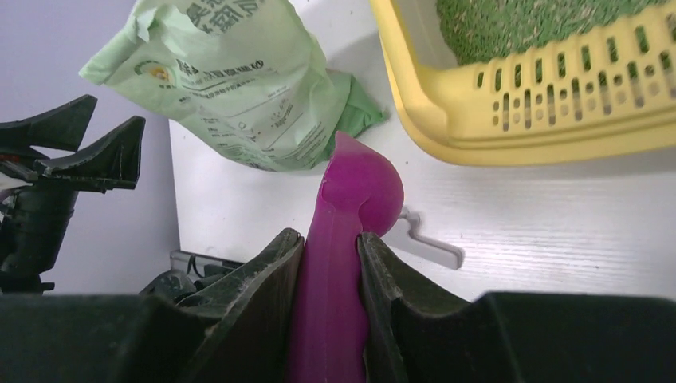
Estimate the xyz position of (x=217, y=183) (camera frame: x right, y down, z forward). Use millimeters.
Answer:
(-232, -13, 675)

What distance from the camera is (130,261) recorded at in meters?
0.791

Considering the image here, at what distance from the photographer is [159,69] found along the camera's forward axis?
0.351 m

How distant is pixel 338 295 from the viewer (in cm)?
10.4

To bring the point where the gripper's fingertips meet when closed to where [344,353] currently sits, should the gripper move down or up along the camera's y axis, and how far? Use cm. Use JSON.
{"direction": "down", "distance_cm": 2.5}

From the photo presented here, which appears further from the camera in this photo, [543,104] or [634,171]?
[634,171]

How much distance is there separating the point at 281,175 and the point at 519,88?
0.378 m

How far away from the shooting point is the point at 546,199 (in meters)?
0.290

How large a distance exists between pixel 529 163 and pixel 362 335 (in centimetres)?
18.6

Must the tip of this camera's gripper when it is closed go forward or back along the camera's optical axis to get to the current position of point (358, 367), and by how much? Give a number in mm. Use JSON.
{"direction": "back", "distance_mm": 59}

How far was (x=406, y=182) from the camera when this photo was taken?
0.383 meters

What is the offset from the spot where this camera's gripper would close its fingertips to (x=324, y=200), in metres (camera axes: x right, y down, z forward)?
(-0.003, -0.013, 0.007)

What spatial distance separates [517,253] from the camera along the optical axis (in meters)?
0.309

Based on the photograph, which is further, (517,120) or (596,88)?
(517,120)

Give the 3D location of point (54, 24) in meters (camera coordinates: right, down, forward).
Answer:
(-0.580, -0.342, 0.703)

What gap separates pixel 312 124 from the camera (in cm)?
36.6

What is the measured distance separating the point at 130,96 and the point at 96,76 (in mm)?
38

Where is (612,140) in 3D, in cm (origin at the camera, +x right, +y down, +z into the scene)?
(15.8, -2.8, 19.4)

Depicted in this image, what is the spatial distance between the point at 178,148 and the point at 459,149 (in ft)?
2.280

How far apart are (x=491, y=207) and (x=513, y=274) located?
0.209 ft

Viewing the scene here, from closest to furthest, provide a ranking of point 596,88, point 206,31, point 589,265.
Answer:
1. point 596,88
2. point 206,31
3. point 589,265

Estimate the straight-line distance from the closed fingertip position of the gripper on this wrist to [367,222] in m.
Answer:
0.026

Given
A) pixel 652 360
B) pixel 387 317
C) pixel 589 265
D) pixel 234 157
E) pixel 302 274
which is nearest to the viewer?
pixel 652 360

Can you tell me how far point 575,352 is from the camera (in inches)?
1.19

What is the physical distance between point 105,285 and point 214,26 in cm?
73.7

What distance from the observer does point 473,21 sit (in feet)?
0.982

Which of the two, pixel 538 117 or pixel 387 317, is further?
pixel 538 117
